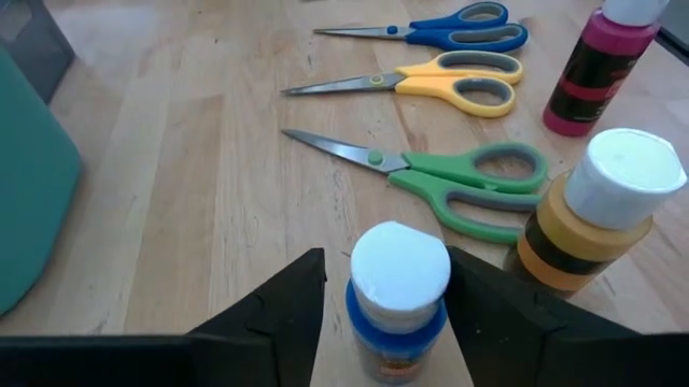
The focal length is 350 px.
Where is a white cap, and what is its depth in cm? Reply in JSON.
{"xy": [628, 175], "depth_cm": 10.6}
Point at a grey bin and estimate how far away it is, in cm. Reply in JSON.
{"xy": [34, 42], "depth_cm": 32.0}
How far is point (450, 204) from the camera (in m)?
0.219
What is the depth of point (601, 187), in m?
0.109
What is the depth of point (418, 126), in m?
0.259
